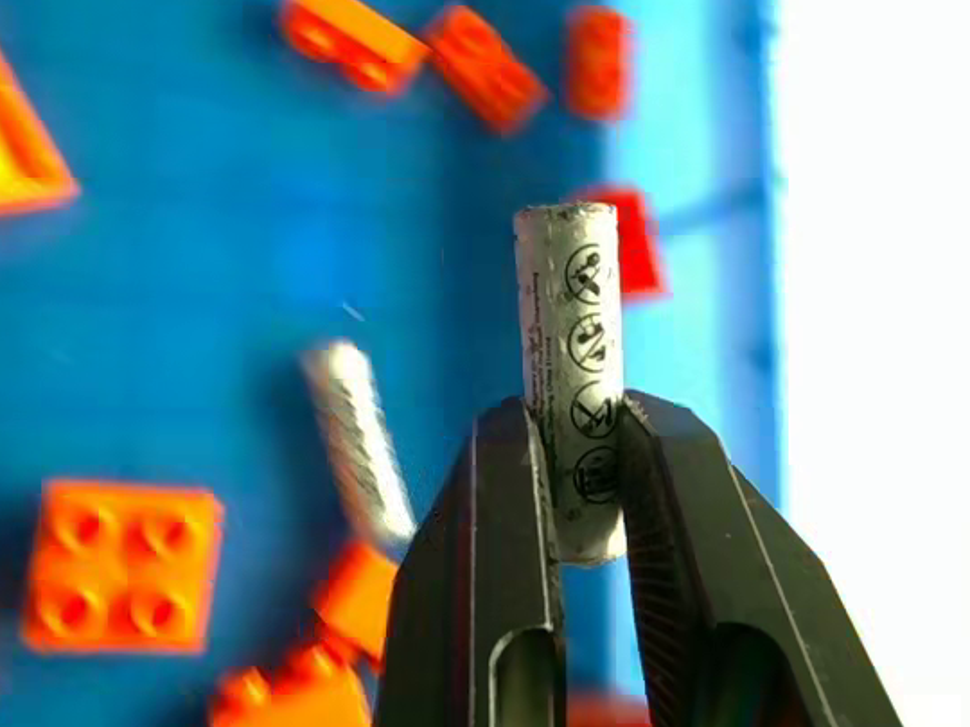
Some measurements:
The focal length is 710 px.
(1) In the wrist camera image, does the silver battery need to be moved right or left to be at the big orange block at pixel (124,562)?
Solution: left
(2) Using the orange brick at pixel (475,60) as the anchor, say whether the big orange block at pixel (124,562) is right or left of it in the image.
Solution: left
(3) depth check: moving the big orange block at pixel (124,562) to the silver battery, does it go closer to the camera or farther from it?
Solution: closer
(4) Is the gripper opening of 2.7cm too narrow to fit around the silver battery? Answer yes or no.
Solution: no
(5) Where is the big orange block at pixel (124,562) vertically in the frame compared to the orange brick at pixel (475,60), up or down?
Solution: down
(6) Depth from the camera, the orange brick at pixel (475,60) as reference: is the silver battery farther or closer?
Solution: closer
